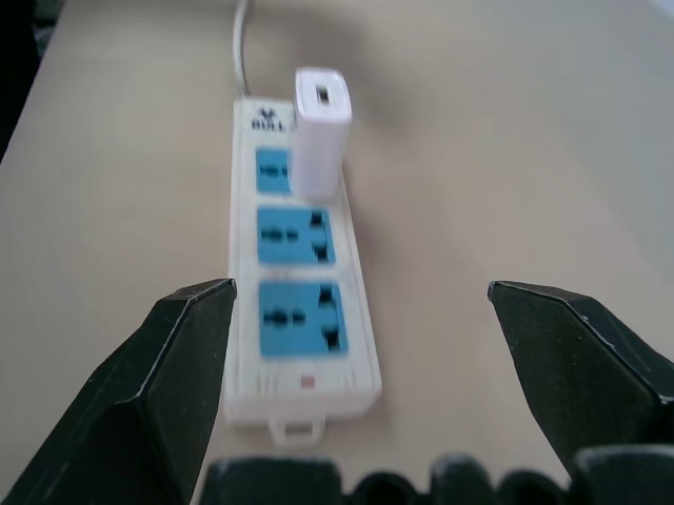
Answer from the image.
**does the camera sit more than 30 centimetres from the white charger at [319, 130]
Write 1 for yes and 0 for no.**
0

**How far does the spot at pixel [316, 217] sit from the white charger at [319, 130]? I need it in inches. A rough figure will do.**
2 inches

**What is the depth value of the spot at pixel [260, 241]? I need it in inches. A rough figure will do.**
8 inches

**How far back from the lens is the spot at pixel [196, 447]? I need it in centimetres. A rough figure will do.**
7 centimetres

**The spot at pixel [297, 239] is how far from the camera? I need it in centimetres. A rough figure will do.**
20 centimetres

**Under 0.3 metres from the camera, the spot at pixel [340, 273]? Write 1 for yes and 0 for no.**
1

